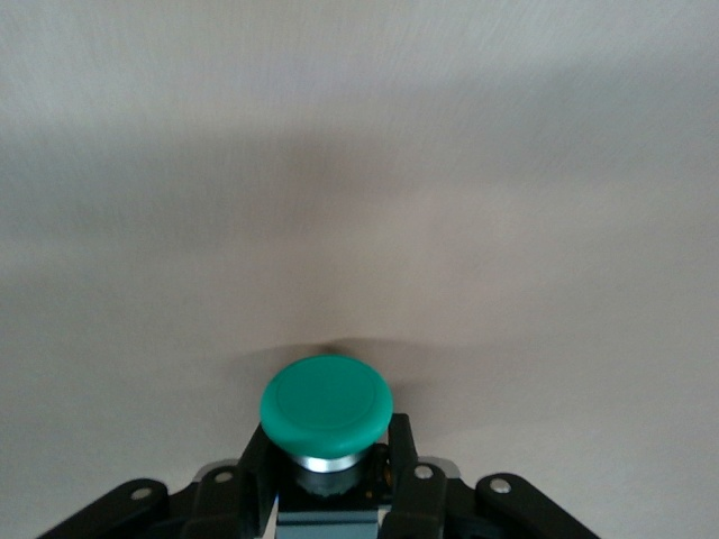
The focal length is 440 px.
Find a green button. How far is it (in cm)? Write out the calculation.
Pixel: (325, 408)
Endpoints: (261, 424), (390, 391)
Size in the image = √((390 − 261)² + (424 − 391)²) = 133 px
Actual size ≈ 4.2 cm
Depth = focal length × actual size ÷ size in the image = 440 × 4.2 ÷ 133 = 13.9 cm
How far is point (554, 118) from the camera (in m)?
0.127
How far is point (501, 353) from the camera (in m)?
0.158
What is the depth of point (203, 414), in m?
0.161
